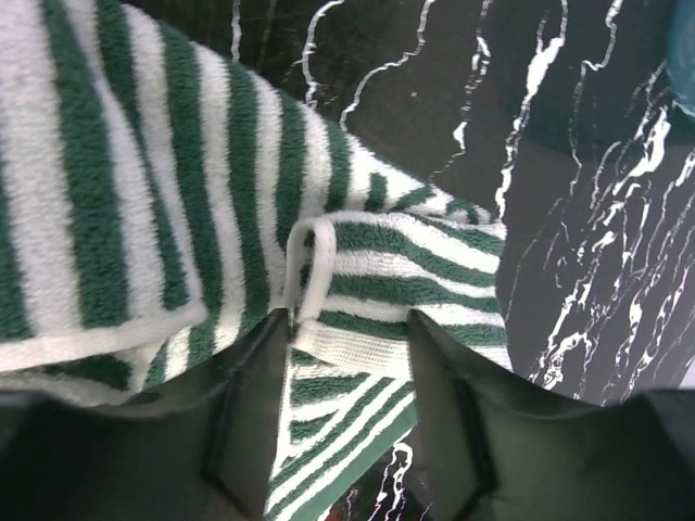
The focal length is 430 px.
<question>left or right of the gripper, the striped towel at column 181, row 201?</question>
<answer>left</answer>
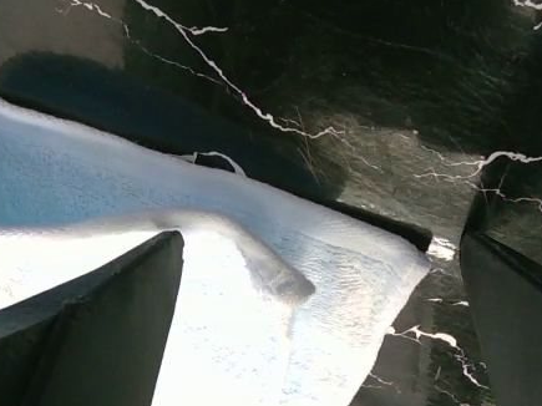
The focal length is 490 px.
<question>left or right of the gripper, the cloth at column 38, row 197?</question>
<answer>left</answer>
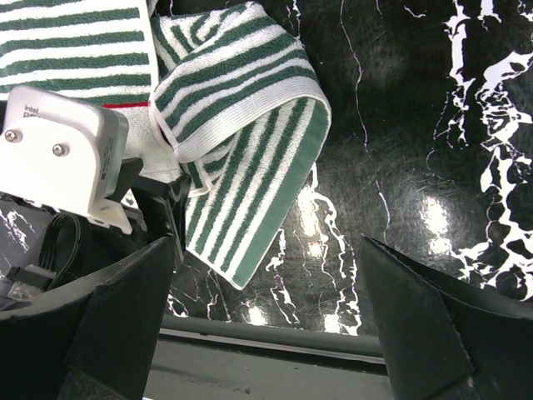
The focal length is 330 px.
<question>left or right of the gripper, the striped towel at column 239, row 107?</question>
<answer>left</answer>
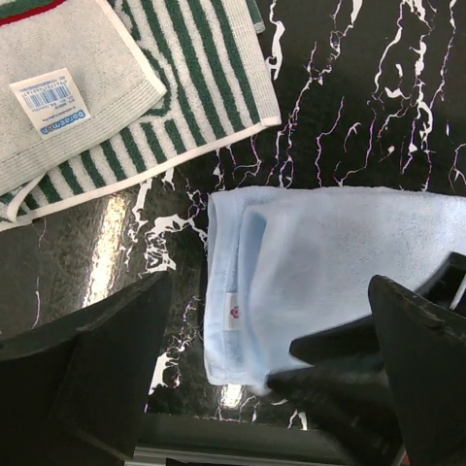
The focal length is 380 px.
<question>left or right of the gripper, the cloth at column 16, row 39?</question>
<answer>left</answer>
